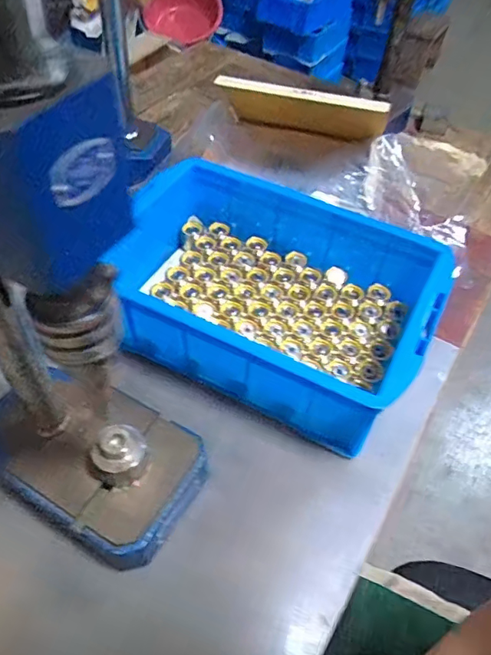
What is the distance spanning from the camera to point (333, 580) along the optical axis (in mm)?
449

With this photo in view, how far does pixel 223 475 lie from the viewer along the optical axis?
0.495 metres

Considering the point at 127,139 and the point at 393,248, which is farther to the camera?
the point at 127,139

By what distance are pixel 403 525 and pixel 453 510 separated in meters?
0.116

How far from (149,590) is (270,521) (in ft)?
0.408

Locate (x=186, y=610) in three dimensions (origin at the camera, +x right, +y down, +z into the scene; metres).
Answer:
(-0.051, 0.243, 0.428)

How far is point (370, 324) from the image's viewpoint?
22.74 inches

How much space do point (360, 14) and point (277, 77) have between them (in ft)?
3.054

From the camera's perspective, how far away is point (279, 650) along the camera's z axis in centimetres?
41.4

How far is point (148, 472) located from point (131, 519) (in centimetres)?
4.1

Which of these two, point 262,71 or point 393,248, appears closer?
point 393,248

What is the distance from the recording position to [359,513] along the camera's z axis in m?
0.496

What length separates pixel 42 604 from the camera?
1.378ft

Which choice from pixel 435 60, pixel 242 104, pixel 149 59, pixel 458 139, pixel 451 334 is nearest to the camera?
pixel 451 334

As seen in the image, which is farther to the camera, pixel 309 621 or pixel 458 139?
pixel 458 139

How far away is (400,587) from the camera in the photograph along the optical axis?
522 millimetres

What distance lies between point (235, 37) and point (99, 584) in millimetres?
2023

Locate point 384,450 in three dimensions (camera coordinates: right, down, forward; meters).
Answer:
(0.148, 0.131, 0.539)

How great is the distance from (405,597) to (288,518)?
0.152 meters

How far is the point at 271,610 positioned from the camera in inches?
17.00

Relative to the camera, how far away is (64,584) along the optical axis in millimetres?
432

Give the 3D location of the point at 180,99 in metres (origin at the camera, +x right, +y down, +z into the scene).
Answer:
(-0.126, -0.445, 1.001)

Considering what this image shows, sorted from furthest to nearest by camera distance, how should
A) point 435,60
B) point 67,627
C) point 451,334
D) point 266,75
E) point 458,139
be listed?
point 435,60 > point 266,75 > point 458,139 > point 451,334 > point 67,627
